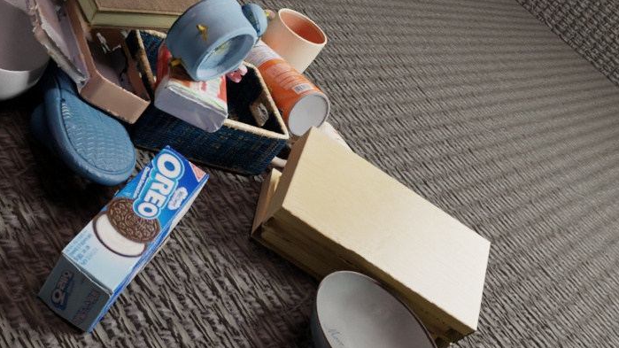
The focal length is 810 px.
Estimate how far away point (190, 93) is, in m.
0.863
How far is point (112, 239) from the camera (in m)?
0.716
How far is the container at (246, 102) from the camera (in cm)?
96.6
